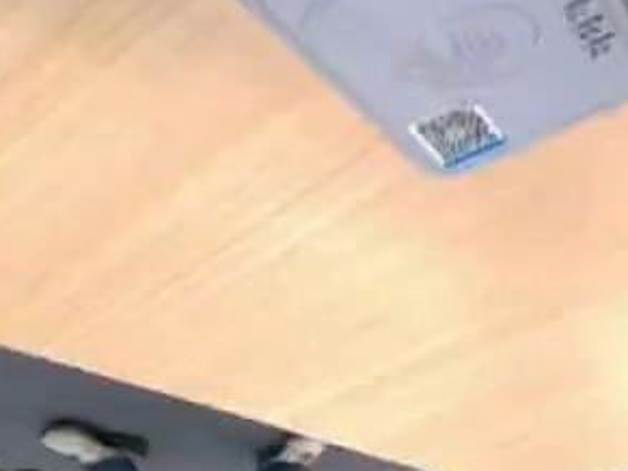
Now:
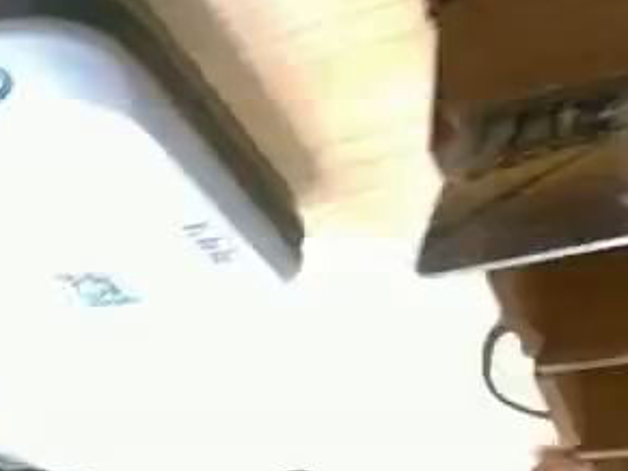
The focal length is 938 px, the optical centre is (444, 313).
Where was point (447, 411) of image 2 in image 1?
out of view
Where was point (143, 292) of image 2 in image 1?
[509, 129]
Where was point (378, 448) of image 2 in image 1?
out of view
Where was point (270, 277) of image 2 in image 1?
out of view
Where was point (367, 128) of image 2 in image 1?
out of view
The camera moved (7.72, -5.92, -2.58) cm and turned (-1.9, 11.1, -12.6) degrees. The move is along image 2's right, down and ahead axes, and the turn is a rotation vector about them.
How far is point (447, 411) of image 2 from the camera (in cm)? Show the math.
Match in image 1: out of view, so can't triangulate
Depth by eye ≈ 49.7 cm
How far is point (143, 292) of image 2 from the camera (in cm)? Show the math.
Match in image 1: (509, 129)
Lens distortion: small
With the camera's turn undone = (509, 129) rotated by (1.9, -11.1, 12.6) degrees = (370, 95)
Disparity in x = 370 − 143 = 227 px
Pixels from centre = 370 − 444 = -74 px
Depth = (focal length × move right − pixels from centre × move ahead) / disparity = (938 × 7.72 − (-74) × (-2.58)) / 227 = (7241.36 − 190.92) / 227 = 7050.44 / 227 = 31.1 cm
